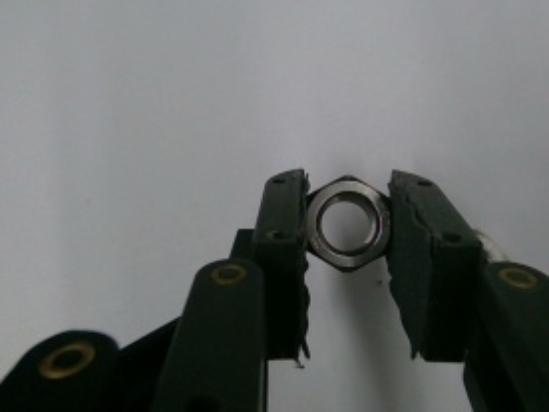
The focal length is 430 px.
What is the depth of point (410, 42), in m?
0.140
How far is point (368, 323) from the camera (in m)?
0.124
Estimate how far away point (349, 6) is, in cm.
14.5
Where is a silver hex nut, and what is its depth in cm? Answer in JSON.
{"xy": [349, 188], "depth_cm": 9.7}
